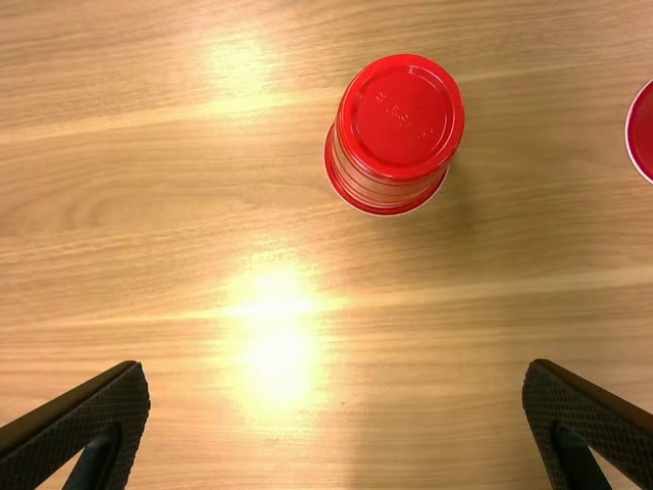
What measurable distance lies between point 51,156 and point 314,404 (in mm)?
296

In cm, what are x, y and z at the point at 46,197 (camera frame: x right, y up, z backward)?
(-23.5, 3.8, -32.7)

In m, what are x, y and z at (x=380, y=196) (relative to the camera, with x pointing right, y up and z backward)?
(0.031, 0.029, -0.245)

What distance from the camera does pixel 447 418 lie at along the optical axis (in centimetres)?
31.6

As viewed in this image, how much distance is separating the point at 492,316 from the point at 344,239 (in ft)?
0.43

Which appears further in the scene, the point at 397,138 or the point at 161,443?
the point at 161,443

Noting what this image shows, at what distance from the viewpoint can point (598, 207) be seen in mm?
298

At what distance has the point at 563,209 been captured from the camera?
0.983ft

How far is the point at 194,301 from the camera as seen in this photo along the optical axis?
325 millimetres

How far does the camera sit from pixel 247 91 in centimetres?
30.9

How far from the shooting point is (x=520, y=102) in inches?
11.66

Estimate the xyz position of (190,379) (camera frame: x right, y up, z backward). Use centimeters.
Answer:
(-11.6, -11.3, -33.0)

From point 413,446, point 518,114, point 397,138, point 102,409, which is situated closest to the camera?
point 102,409

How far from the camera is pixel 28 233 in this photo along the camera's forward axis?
0.33 metres

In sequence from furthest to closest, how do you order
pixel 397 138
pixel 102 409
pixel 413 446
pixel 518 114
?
pixel 413 446 → pixel 518 114 → pixel 397 138 → pixel 102 409

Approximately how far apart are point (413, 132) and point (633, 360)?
0.863 feet

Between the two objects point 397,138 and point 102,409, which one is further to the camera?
point 397,138

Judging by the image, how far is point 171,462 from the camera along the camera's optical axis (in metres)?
0.34

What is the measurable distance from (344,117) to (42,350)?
0.33 meters

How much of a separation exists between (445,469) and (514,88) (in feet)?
0.99

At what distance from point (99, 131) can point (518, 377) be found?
1.271 ft

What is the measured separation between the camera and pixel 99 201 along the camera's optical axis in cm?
32.4
